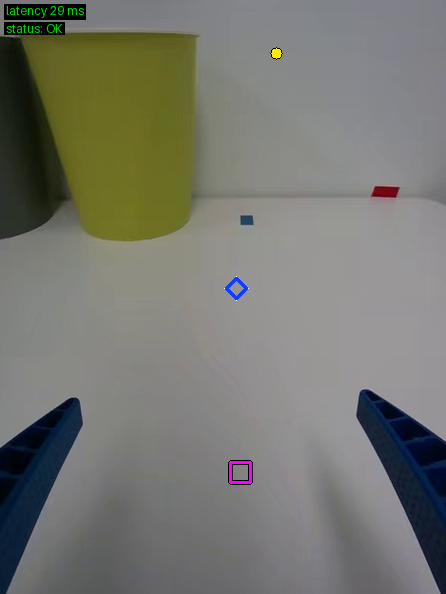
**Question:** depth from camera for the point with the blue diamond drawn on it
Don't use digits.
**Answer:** three hundred ninety-five millimetres

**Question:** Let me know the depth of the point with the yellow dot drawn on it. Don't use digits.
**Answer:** five hundred thirty-one millimetres

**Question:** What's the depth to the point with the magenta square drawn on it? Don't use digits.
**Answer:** two hundred twenty millimetres

